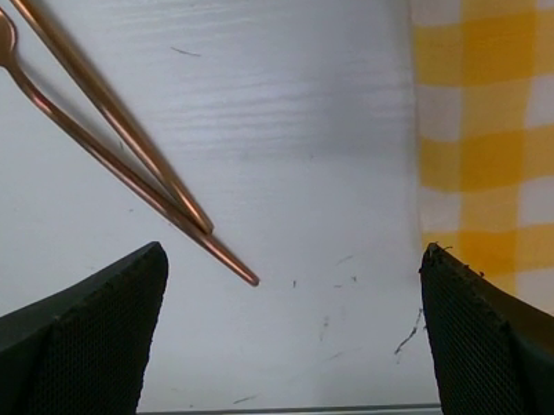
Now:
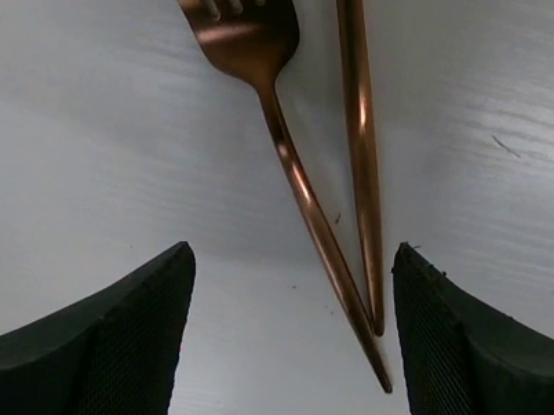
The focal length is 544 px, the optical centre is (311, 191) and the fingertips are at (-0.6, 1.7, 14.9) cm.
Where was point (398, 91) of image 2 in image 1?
[90, 39]
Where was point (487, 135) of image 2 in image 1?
[165, 47]
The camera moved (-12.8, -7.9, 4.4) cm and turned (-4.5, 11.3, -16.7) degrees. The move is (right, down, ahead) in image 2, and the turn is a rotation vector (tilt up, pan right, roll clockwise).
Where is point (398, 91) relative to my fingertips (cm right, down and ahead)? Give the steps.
Match in image 1: (90, 39)
Lens distortion: small
Corrected for the turn = (90, 39) rotated by (4.5, -11.3, 16.7) degrees = (14, -108)
Disparity in x = 14 − 398 = -384 px
Pixels from centre = 14 − 311 = -297 px
Depth = (focal length × move right − pixels from centre × move ahead) ÷ disparity = (544 × (-12.8) − (-297) × 4.4) ÷ (-384) = (-6963.2 − (-1306.8)) ÷ (-384) = -5656.4 ÷ (-384) = 14.7 cm
Right of the camera = (x − centre x) × depth ÷ focal length = (398 − 311) × 14.7 ÷ 544 = 2.4 cm
Down from the camera = (y − centre y) × depth ÷ focal length = (91 − 191) × 14.7 ÷ 544 = -2.7 cm
Offset = (right, down, depth) − fingertips = (2.4, -2.7, 14.7) − (-0.6, 1.7, 14.9) = (3.0, -4.4, -0.2) cm
Between the fingers? no
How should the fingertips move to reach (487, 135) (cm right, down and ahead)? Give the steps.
Match in image 1: (165, 47)
Lens distortion: small
Corrected for the turn = (165, 47) rotated by (4.5, -11.3, 16.7) degrees = (98, -68)
Disparity in x = 98 − 487 = -389 px
Pixels from centre = 98 − 311 = -213 px
Depth = (focal length × move right − pixels from centre × move ahead) ÷ disparity = (544 × (-12.8) − (-213) × 4.4) ÷ (-389) = (-6963.2 − (-937.2)) ÷ (-389) = -6026 ÷ (-389) = 15.5 cm
Right of the camera = (x − centre x) × depth ÷ focal length = (487 − 311) × 15.5 ÷ 544 = 5.0 cm
Down from the camera = (y − centre y) × depth ÷ focal length = (135 − 191) × 15.5 ÷ 544 = -1.6 cm
Offset = (right, down, depth) − fingertips = (5.0, -1.6, 15.5) − (-0.6, 1.7, 14.9) = (5.6, -3.3, 0.6) cm
Between the fingers? no
